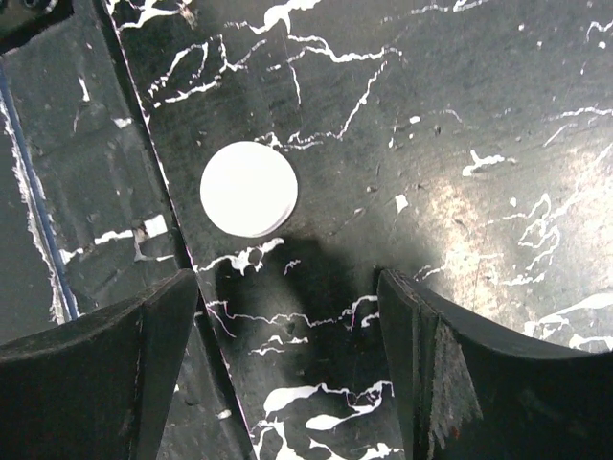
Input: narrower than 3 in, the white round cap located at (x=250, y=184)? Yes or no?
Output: Yes.
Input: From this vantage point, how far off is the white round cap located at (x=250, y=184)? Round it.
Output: Looking through the camera, the white round cap located at (x=250, y=184) is about 16 cm away.
